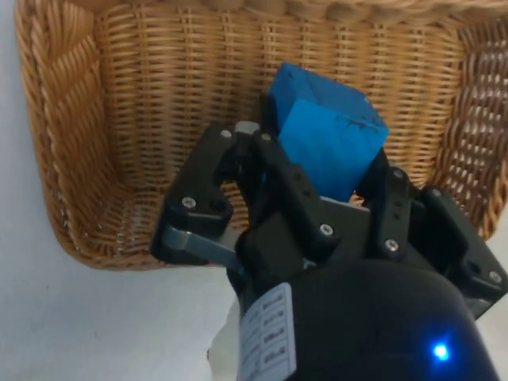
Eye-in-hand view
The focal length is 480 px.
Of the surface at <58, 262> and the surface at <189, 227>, the surface at <189, 227> is higher.
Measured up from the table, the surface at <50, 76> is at 6 centimeters.
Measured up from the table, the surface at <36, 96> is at 6 centimeters.
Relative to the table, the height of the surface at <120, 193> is 2 centimeters.
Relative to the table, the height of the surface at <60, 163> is 6 centimeters.
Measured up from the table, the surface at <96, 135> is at 2 centimeters.
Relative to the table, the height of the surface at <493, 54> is 2 centimeters.
